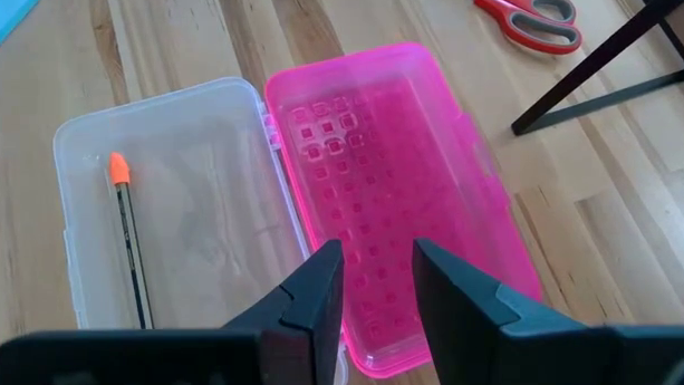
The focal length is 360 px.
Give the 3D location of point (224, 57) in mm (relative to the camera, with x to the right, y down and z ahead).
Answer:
(-97, -112, 300)

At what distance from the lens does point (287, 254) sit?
25.7 cm

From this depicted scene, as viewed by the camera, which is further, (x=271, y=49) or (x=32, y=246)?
(x=271, y=49)

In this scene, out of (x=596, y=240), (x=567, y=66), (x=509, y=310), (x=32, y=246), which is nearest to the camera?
(x=509, y=310)

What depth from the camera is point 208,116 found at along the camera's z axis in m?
0.267

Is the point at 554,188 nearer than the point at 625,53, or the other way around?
the point at 554,188

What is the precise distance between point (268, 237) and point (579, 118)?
0.936 feet

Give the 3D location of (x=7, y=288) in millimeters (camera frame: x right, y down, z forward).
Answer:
(-216, 62, 236)

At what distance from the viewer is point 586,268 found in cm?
27.5

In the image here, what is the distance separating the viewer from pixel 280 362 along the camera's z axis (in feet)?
0.141

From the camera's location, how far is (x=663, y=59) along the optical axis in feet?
1.128

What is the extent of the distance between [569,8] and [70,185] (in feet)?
1.446

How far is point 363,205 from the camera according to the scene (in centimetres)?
27.1

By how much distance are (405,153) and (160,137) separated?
0.188 m

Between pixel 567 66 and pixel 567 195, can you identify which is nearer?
pixel 567 195

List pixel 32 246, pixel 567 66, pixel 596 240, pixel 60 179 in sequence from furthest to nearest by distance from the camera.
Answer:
pixel 567 66 → pixel 596 240 → pixel 32 246 → pixel 60 179

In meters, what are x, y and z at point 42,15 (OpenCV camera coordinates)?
(-0.243, -0.144, 0.295)

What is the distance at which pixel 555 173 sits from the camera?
0.297 meters

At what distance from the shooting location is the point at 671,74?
0.338m

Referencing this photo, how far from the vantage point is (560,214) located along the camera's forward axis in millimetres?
287

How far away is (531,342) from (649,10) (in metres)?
0.213

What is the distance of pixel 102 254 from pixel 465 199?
0.861 feet

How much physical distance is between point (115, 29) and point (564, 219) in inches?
15.59
